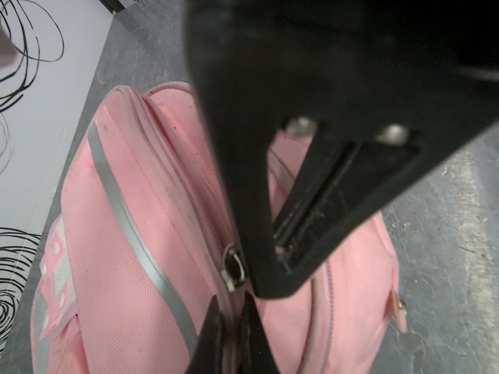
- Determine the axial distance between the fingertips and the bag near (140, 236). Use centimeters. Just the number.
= 4.7
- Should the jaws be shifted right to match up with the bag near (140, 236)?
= no
